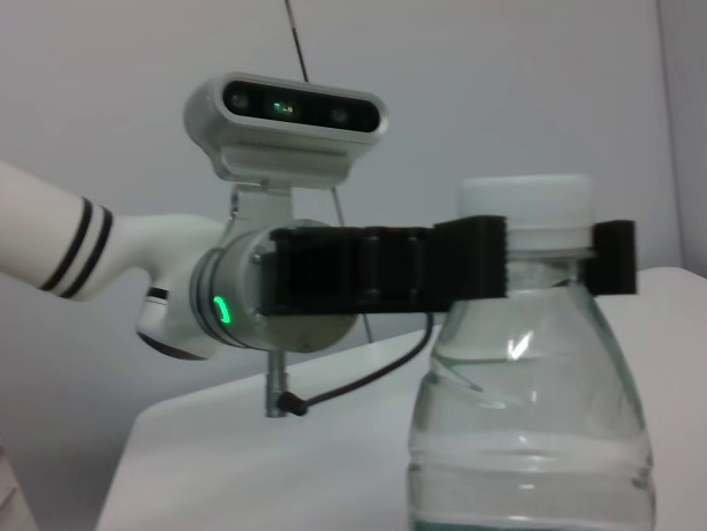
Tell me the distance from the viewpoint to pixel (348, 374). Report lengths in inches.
about 27.5 in
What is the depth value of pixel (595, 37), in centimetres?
about 71.1 cm
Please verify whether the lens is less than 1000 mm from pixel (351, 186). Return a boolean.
true
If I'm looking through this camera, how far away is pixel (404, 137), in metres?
about 0.714 m
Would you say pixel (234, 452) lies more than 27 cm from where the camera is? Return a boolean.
true
